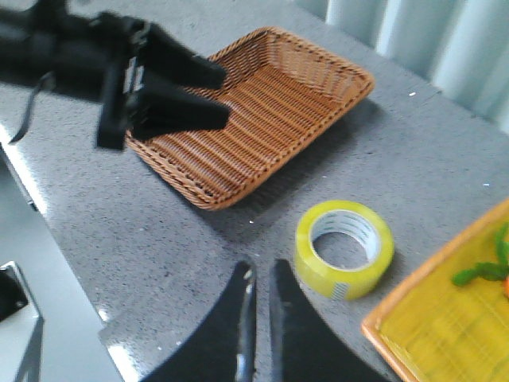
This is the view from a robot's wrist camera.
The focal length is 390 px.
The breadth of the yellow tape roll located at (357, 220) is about 4.3 inches.
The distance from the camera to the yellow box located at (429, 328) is 16.4 inches.
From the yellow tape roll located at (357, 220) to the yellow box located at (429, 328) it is 5.4 inches.
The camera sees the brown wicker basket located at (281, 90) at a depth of 26.3 inches.
